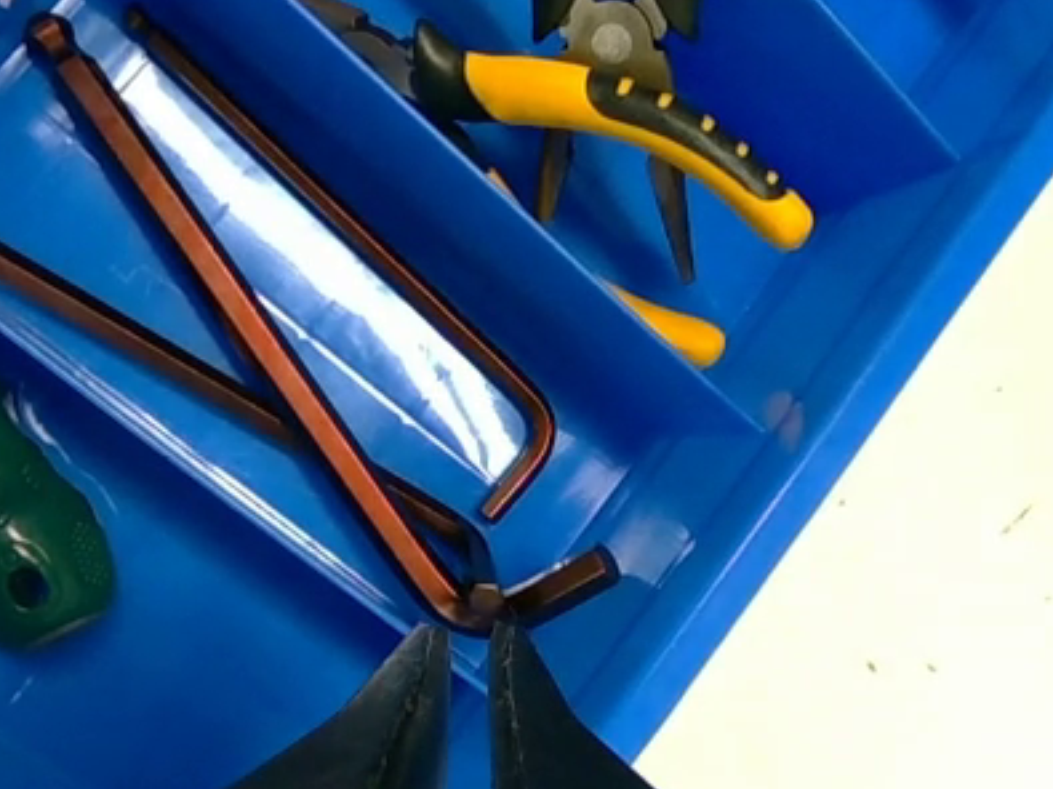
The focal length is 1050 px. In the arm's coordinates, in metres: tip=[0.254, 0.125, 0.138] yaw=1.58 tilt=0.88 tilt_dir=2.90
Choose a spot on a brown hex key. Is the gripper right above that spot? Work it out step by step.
Brown hex key: pixel (473, 606)
Spot straight below the gripper: (357, 585)
Gap right in the picture ≈ 0.025 m
Gap up in the picture ≈ -0.004 m
Picture right, in the arm's axes = (cos(yaw), sin(yaw)) = (cos(1.58), sin(1.58)) = (-0.009, 1.000)
Picture up, in the arm's axes = (-sin(yaw), cos(yaw)) = (-1.000, -0.009)
Move = gap right × picture right + gap up × picture up = 0.025 × (-0.009, 1.000) + (-0.004) × (-1.000, -0.009) = (0.004, 0.025) m
Target = tip + move = (0.254, 0.125) + (0.004, 0.025) = (0.258, 0.150) m
Distance to move = √(0.004² + 0.025²) = 0.025 m
Lined up (within 0.02 m)? 0.025 ≥ 0.02, so no
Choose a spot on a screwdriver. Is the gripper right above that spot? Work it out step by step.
Screwdriver: pixel (22, 558)
Spot straight below the gripper: (357, 585)
Gap right in the picture ≈ -0.072 m
Gap up in the picture ≈ 0.009 m
Picture right, in the arm's axes = (cos(yaw), sin(yaw)) = (cos(1.58), sin(1.58)) = (-0.009, 1.000)
Picture up, in the arm's axes = (-sin(yaw), cos(yaw)) = (-1.000, -0.009)
Move = gap right × picture right + gap up × picture up = -0.072 × (-0.009, 1.000) + 0.009 × (-1.000, -0.009) = (-0.008, -0.072) m
Target = tip + move = (0.254, 0.125) + (-0.008, -0.072) = (0.246, 0.053) m
Distance to move = √((-0.008)² + (-0.072)²) = 0.072 m
Lined up (within 0.02 m)? 0.072 ≥ 0.02, so no
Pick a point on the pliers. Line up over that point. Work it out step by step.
Pliers: pixel (614, 38)
Spot straight below the gripper: (357, 585)
Gap right in the picture ≈ 0.050 m
Gap up in the picture ≈ 0.123 m
Picture right, in the arm's axes = (cos(yaw), sin(yaw)) = (cos(1.58), sin(1.58)) = (-0.009, 1.000)
Picture up, in the arm's axes = (-sin(yaw), cos(yaw)) = (-1.000, -0.009)
Move = gap right × picture right + gap up × picture up = 0.050 × (-0.009, 1.000) + 0.123 × (-1.000, -0.009) = (-0.123, 0.049) m
Target = tip + move = (0.254, 0.125) + (-0.123, 0.049) = (0.131, 0.174) m
Distance to move = √((-0.123)² + 0.049²) = 0.132 m
Lined up already (within 0.02 m)? 0.132 ≥ 0.02, so no
